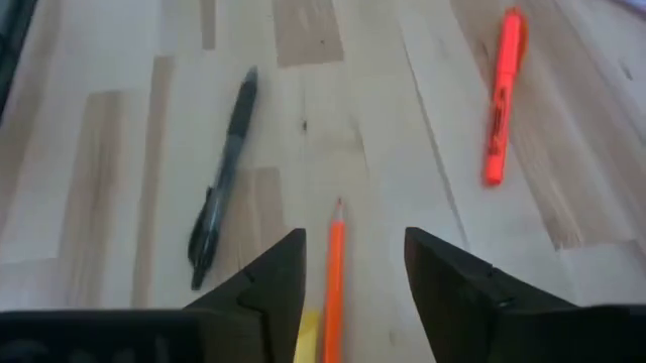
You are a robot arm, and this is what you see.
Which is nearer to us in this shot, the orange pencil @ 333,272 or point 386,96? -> the orange pencil @ 333,272
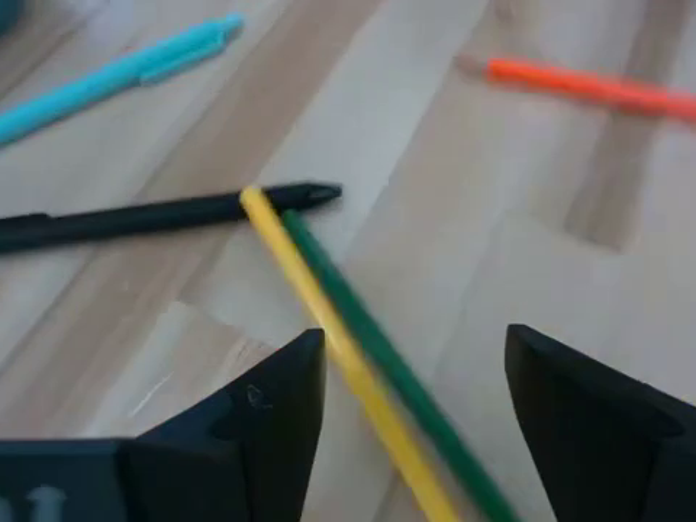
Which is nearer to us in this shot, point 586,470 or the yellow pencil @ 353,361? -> point 586,470
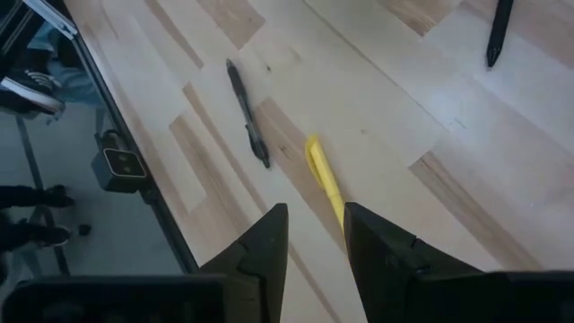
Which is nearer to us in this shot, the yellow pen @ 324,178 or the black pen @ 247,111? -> the yellow pen
